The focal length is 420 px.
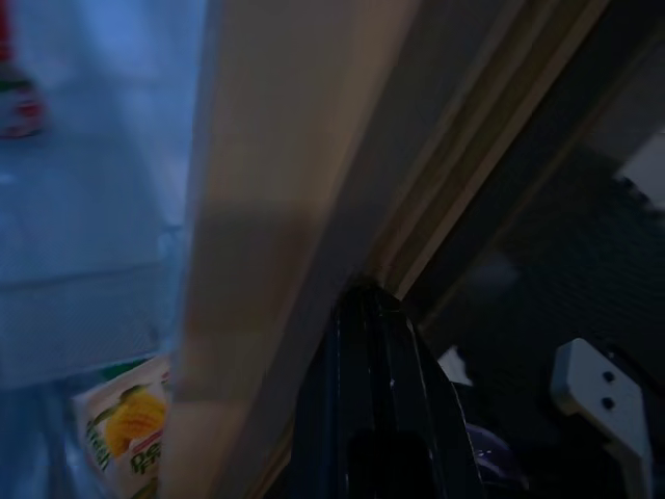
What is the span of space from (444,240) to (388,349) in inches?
1.18

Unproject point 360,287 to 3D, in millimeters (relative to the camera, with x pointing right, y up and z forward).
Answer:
(6, -8, 91)

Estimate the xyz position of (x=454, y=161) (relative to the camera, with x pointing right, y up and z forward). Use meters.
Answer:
(0.024, 0.018, 0.083)

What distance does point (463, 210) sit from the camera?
89 mm

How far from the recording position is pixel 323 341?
3.30 inches

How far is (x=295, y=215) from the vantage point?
0.09 meters

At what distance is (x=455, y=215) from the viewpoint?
90mm

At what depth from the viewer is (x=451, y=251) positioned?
0.311 feet

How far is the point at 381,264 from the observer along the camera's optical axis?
0.319 feet

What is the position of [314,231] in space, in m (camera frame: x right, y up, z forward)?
(-0.004, 0.005, 0.096)

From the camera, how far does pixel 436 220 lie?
0.09 m

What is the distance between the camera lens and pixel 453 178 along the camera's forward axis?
0.09 meters

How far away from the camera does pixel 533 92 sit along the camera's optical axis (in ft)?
0.24
